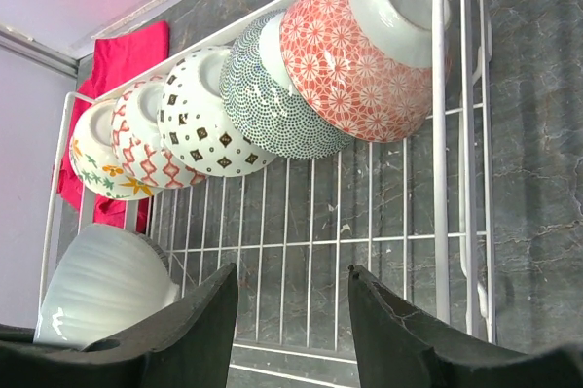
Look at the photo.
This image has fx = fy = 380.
What is the current distance between the fingertips and the red-patterned ceramic bowl seen at (x=356, y=55) in centimetres?
12.8 cm
What's the camera depth reading for the patterned bowl seen at (x=265, y=106) in centimetres?
24.8 cm
Advance the TCP 9 cm along its approach direction: would it remain short of the white bowl seen at (x=109, y=282)? Return a boolean.
False
